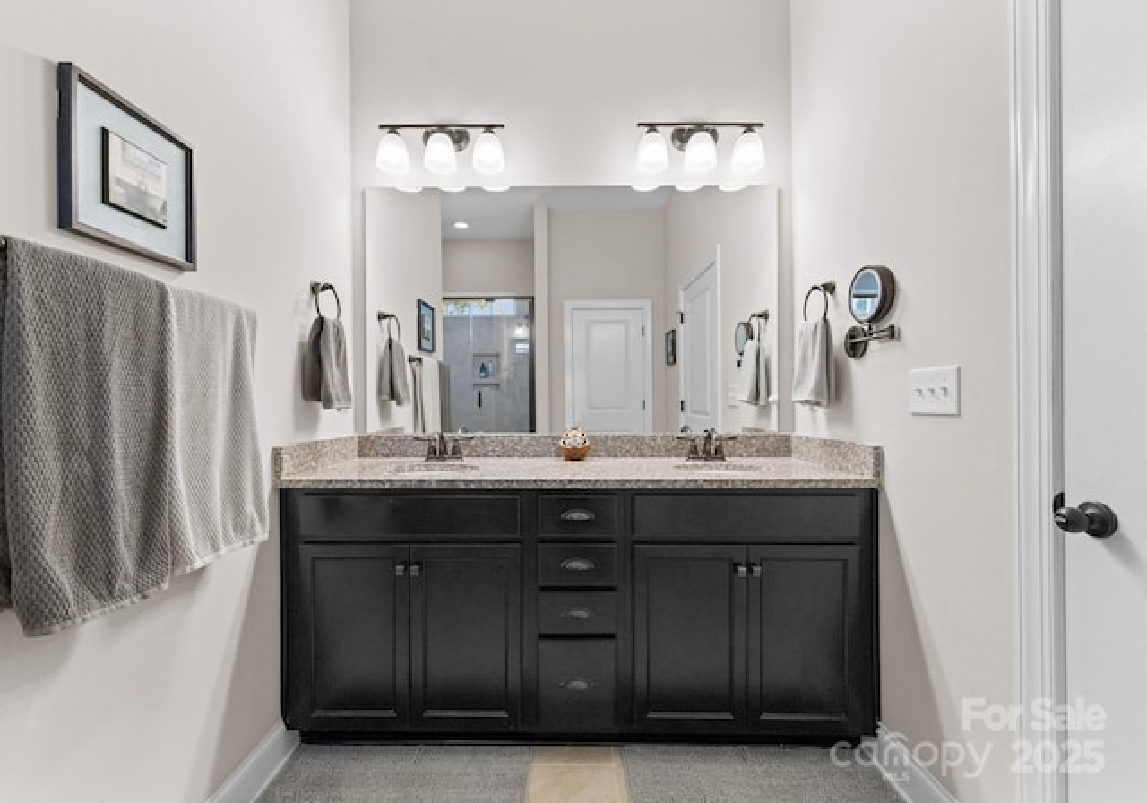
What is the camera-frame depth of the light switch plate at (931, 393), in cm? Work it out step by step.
Opposite edges: (908, 391), (960, 391)
Actual span across the line of sight ~ 13.5 cm
Span in pixels = 960 - 908 = 52 px
Focal length ~ 600 px
Depth = focal length * actual span / span in pixels = 600 * 13.5 / 52 = 155.8 cm
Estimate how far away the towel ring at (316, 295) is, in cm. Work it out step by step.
Opposite edges: (327, 282), (336, 319)
Actual span across the line of sight ~ 14.3 cm
Span in pixels = sqrt((336 - 327)**2 + (319 - 282)**2) = 38 px
Depth = focal length * actual span / span in pixels = 600 * 14.3 / 38 = 225.8 cm
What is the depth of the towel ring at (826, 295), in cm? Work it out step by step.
Opposite edges: (826, 281), (826, 319)
Actual span across the line of sight ~ 14.3 cm
Span in pixels = 319 - 281 = 38 px
Depth = focal length * actual span / span in pixels = 600 * 14.3 / 38 = 225.8 cm
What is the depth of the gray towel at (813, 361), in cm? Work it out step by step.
Opposite edges: (817, 318), (812, 405)
Actual span across the line of sight ~ 31.3 cm
Span in pixels = sqrt((817 - 812)**2 + (405 - 318)**2) = 87 px
Depth = focal length * actual span / span in pixels = 600 * 31.3 / 87 = 215.9 cm
